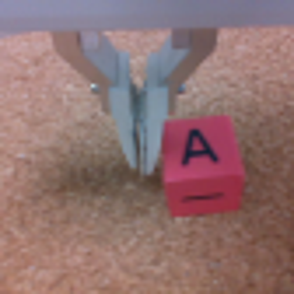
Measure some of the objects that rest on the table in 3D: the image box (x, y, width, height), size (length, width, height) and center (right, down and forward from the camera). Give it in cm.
red cube: [161, 116, 84, 101]; [3.5, 3.5, 3.6]; [2.6, 1.0, 18.1] cm

